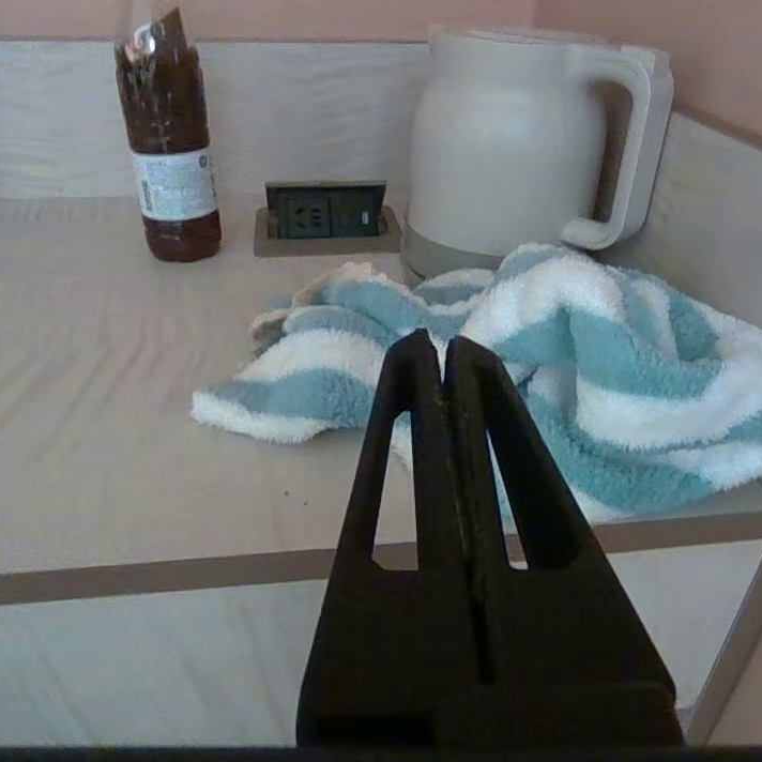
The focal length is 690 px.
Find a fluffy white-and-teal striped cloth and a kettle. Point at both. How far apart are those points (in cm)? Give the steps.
Fluffy white-and-teal striped cloth: at (649, 376), depth ≈ 28.7 cm
Kettle: at (511, 132), depth ≈ 45.2 cm
Difference in the image plane ≈ 16.7 cm
Depth difference = 45.2 - 28.7 = 16.5 cm
Total distance = √(difference in the image plane² + depth difference²) = √(16.7² + 16.5²) = 23.5 cm
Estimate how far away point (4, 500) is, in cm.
34.0
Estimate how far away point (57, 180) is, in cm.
71.3
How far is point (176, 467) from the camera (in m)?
0.36
